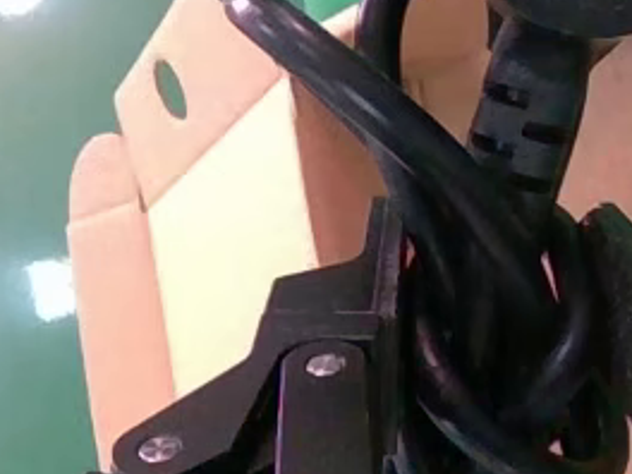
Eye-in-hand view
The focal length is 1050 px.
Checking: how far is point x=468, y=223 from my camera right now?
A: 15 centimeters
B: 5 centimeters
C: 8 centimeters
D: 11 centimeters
A
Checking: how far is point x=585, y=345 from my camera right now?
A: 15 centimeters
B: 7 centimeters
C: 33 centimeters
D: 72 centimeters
A
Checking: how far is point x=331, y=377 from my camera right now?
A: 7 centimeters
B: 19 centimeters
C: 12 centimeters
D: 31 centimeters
C
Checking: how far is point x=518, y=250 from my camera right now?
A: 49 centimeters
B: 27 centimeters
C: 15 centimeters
C
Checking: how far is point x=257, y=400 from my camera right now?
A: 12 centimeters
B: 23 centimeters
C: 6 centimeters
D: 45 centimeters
A
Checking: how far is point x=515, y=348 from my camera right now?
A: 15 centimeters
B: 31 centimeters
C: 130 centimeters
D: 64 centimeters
A
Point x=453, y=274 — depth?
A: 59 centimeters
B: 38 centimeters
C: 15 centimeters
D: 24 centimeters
C
